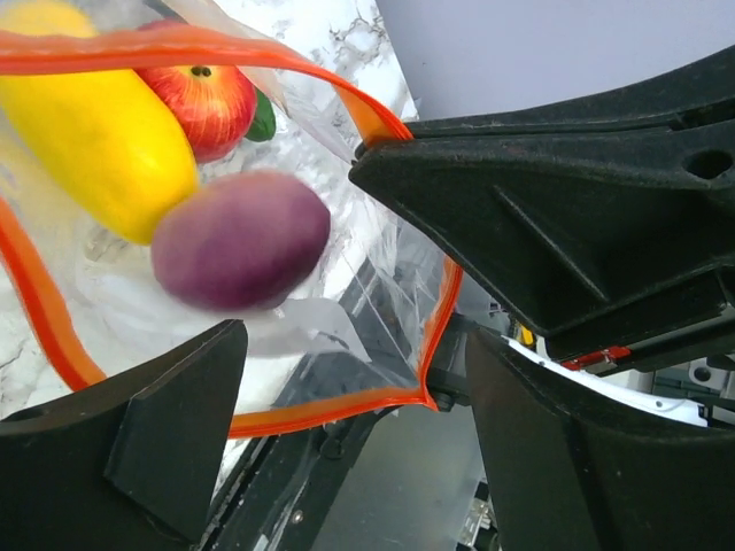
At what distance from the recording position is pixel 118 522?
0.076 m

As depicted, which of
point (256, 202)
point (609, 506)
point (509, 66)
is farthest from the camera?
point (509, 66)

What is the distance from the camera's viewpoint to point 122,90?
187mm

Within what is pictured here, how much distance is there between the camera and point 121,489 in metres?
0.075

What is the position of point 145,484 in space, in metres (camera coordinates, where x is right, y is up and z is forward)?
(-0.042, -0.038, 0.084)

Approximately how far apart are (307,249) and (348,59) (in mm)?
346

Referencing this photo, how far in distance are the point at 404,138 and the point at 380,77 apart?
42.3cm

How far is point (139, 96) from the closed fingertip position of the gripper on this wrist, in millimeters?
141

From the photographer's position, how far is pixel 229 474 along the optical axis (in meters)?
0.372

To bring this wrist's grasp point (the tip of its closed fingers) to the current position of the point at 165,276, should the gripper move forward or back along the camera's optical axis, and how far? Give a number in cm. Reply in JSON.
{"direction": "forward", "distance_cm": 2.6}

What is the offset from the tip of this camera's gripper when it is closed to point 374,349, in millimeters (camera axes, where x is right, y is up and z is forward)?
(11, -53, 323)

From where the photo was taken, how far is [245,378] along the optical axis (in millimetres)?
378

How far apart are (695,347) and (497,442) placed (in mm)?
60

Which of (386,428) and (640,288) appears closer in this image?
(640,288)

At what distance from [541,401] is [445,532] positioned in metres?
0.747

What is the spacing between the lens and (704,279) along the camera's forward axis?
0.112 metres

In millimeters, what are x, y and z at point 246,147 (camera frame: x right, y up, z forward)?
(-100, 107, 360)

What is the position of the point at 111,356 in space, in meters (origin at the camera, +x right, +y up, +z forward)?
(-0.167, -0.049, 0.289)

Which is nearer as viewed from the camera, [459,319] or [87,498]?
[87,498]

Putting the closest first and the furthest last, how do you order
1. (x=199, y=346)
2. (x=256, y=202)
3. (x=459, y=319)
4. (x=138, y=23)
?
(x=199, y=346)
(x=256, y=202)
(x=138, y=23)
(x=459, y=319)

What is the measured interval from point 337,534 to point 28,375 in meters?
0.363

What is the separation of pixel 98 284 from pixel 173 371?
22.2cm

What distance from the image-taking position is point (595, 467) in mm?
62

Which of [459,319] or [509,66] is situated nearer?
[459,319]

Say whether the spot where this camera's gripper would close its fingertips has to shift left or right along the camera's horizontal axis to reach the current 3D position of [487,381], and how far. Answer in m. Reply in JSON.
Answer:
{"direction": "right", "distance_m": 0.037}

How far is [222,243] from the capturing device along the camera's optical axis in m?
0.166

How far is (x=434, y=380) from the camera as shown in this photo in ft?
1.300
